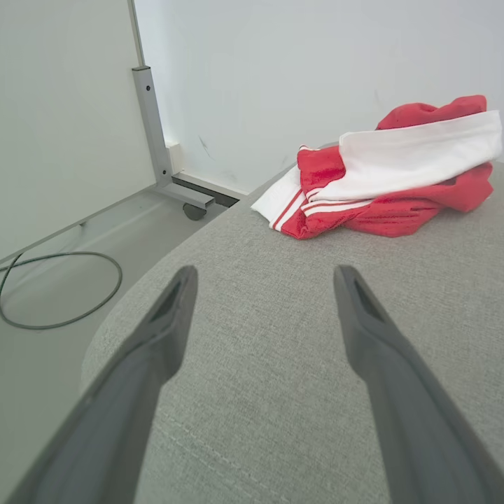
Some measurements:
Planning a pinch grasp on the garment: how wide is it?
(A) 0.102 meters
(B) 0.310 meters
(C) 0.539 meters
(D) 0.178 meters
(A)

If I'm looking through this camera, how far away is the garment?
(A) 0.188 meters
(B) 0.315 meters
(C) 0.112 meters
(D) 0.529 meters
(B)

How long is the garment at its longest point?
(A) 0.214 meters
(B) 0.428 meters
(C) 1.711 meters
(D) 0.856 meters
(A)

